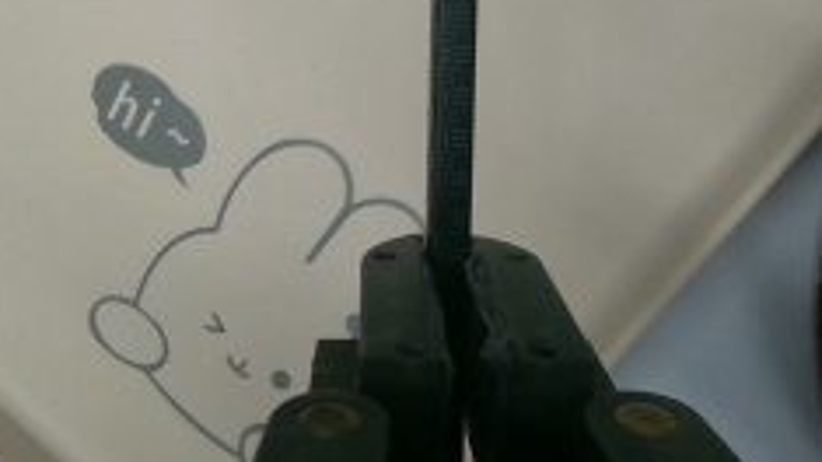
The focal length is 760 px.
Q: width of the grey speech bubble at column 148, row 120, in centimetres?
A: 1.8 centimetres
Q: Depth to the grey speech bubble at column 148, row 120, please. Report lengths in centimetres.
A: 17.8 centimetres
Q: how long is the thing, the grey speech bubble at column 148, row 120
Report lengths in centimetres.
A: 3.1 centimetres
